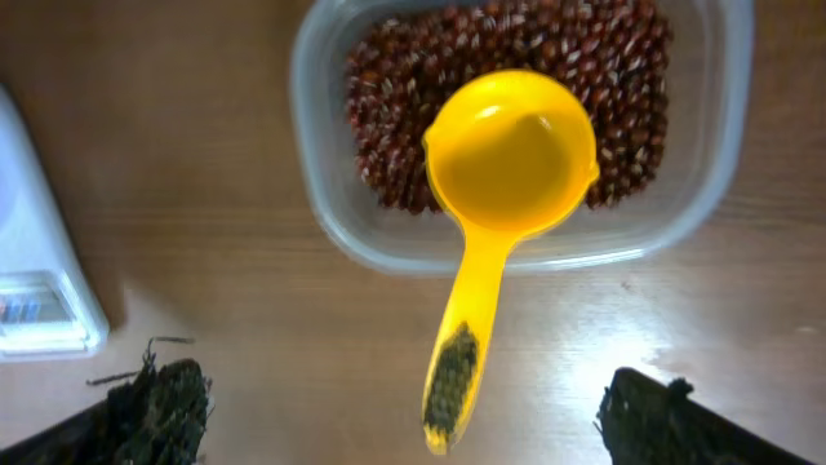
To aim at the yellow scoop, where should the TCP go, across and up or down? Measure in cm. Round it. Return JSON. Use signs: + is right and up.
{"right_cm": 4, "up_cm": 4}
Please report the distance between the fingertips and the scale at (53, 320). Measure in cm. Round it. Return JSON.
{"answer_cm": 30}
Along the approach direction, how far must the gripper still advance to reach the yellow scoop? Measure in cm. Round it. Return JSON.
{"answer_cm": 10}
